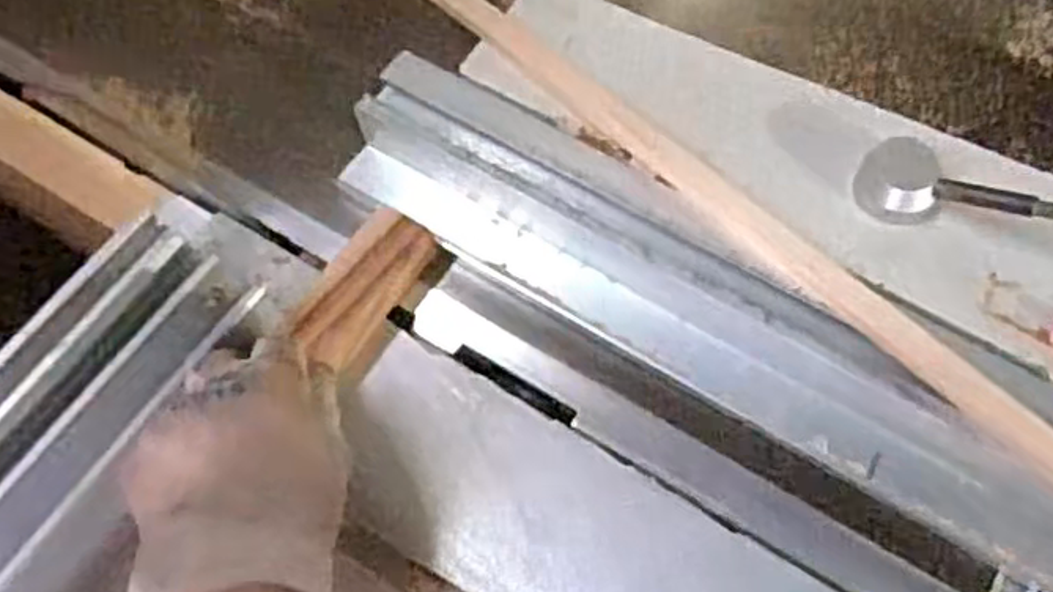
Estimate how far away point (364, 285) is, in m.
0.560
